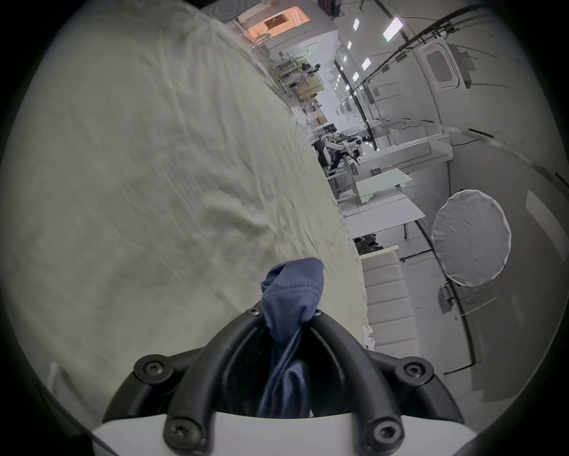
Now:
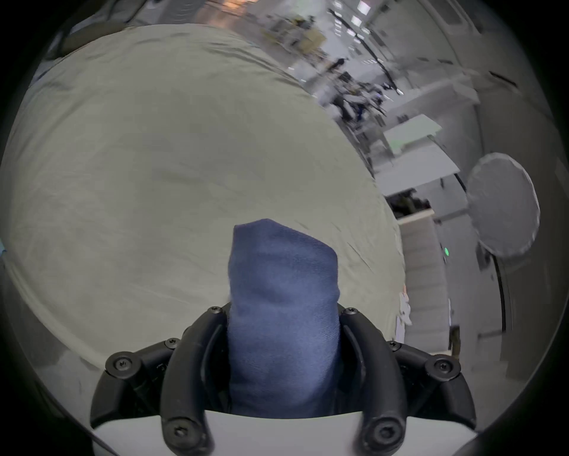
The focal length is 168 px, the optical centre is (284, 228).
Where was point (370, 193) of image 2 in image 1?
[334, 212]
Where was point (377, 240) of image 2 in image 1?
[337, 254]
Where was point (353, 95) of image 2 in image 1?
[334, 143]
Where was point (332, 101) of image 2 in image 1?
[313, 144]
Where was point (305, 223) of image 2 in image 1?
[252, 167]
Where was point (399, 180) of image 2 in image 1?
[364, 226]
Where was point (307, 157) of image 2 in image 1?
[272, 134]
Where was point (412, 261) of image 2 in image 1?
[374, 295]
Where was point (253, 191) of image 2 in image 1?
[205, 106]
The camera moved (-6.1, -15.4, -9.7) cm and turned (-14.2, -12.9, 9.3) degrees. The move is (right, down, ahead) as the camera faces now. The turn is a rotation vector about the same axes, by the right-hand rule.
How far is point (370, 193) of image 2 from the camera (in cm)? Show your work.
In image 1: (334, 212)
Lens distortion: too large to triangulate
Depth ≈ 86.3 cm
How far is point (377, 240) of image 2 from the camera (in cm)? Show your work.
In image 1: (337, 254)
Lens distortion: too large to triangulate
Depth ≈ 71.0 cm
